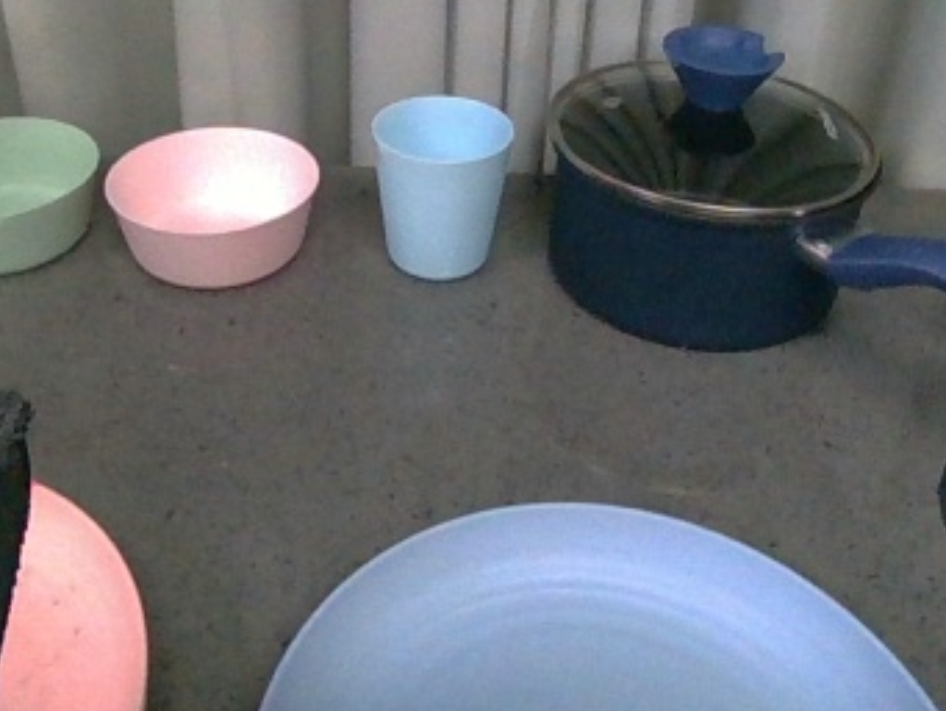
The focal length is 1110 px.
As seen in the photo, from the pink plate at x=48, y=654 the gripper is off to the right.
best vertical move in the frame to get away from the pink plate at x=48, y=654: up
